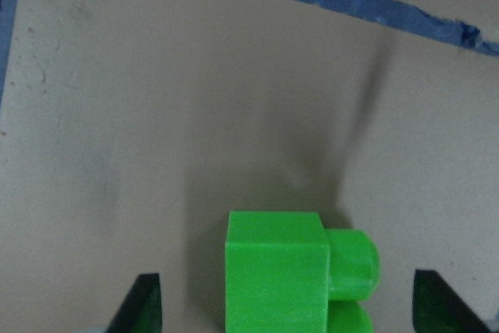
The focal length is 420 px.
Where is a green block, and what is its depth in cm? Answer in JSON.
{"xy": [289, 265], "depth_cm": 14.7}
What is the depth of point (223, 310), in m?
0.19
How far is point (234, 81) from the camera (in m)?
0.17
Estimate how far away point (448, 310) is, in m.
0.12
